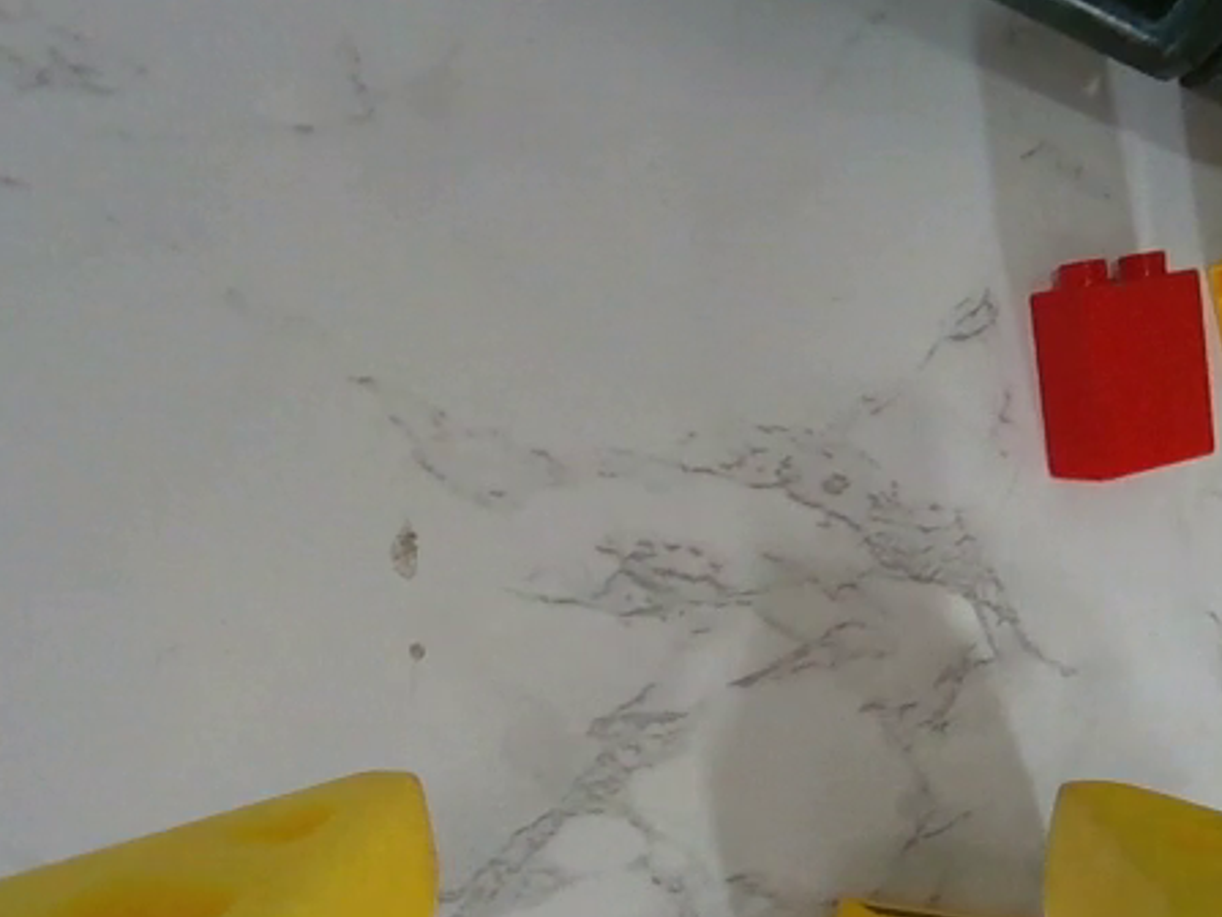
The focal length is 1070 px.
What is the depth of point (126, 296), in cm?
15.0
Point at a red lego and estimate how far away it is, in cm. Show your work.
Position in the image: (1119, 339)
Edge pixels: (1113, 276), (1135, 471)
Size in pixels = sqrt((1135 - 1113)**2 + (471 - 276)**2) = 196 px
True size ~ 3.8 cm
Depth = focal length * true size / size in pixels = 1070 * 3.8 / 196 = 20.7 cm
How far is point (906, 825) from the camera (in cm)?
21.3
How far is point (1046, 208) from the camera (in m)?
0.217
